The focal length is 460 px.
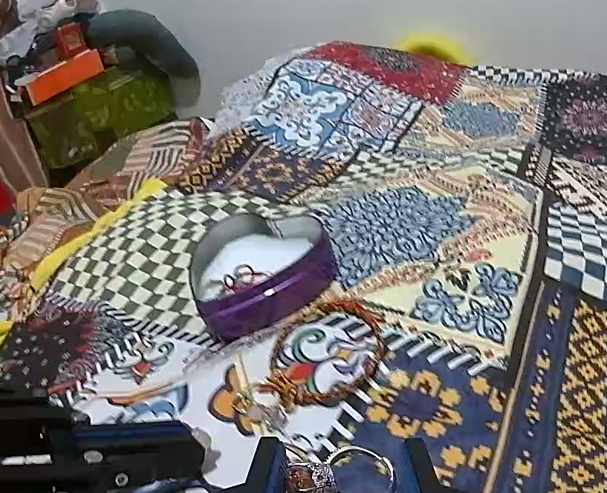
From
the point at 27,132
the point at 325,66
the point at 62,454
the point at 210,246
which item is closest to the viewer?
the point at 62,454

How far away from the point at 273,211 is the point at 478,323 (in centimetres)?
22.8

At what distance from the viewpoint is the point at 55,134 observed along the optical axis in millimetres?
1555

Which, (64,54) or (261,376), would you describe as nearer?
(261,376)

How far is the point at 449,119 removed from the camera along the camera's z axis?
620 millimetres

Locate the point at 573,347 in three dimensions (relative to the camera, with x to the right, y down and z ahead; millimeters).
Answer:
(140, 47, 205)

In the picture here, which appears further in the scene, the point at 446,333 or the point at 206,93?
the point at 206,93

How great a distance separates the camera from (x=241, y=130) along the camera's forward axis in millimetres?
568

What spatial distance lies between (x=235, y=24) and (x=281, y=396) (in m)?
1.608

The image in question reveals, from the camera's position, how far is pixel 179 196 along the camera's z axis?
1.687 ft

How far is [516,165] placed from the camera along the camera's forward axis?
40.1 cm

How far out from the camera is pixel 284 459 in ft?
0.352

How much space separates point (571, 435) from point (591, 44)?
4.361 ft

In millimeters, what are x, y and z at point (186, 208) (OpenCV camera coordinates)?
(-113, -40, 440)

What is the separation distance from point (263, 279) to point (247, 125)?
0.346 meters

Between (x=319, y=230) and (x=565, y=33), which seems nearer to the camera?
(x=319, y=230)

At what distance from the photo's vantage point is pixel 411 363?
20.3 centimetres

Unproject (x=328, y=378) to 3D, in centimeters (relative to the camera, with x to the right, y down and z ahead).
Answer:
(1.1, 5.9, 20.1)

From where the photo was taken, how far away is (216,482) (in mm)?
164

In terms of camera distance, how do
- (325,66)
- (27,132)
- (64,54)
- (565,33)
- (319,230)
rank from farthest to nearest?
1. (27,132)
2. (64,54)
3. (565,33)
4. (325,66)
5. (319,230)

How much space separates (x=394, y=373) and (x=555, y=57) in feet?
4.341

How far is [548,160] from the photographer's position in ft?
1.359

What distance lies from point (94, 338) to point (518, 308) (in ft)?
0.942
